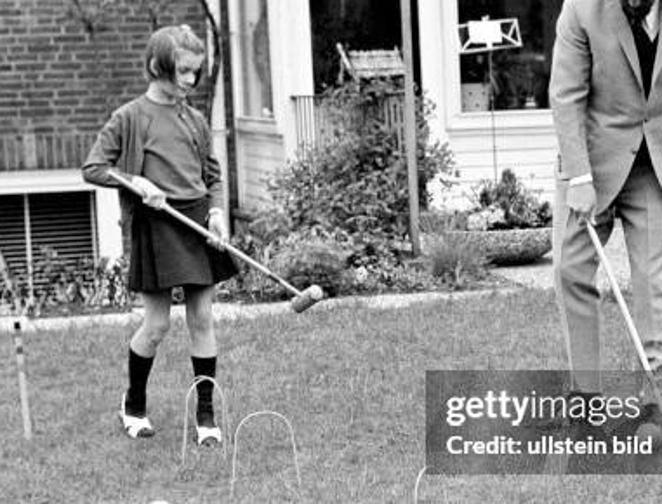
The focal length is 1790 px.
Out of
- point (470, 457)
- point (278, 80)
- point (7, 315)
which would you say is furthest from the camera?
point (278, 80)

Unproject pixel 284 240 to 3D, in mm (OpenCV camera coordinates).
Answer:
(-283, -68, 10831)

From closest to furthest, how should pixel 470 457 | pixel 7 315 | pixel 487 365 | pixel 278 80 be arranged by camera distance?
pixel 470 457, pixel 487 365, pixel 7 315, pixel 278 80

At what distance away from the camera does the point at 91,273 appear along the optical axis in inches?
441

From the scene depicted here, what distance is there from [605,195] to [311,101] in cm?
577

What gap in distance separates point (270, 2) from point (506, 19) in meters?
1.78

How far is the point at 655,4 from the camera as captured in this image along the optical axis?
254 inches

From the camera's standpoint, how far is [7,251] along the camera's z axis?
1338 centimetres

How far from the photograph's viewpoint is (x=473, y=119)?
13007 millimetres

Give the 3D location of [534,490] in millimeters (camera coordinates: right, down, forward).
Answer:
(690, 810, 6071)

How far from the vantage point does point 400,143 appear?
11.6 m

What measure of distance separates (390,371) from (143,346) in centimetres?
138

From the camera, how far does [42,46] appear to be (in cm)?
1295

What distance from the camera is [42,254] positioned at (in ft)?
43.3

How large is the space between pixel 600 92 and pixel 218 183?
1633 millimetres

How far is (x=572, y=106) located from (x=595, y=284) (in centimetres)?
69

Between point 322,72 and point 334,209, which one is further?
point 322,72

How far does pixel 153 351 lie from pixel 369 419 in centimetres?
91

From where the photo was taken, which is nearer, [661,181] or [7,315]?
[661,181]

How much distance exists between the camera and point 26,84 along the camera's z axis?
42.6 feet

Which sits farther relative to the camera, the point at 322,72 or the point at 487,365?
the point at 322,72

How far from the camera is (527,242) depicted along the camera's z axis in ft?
37.0

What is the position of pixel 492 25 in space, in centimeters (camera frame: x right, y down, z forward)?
(116, -163, 1296)
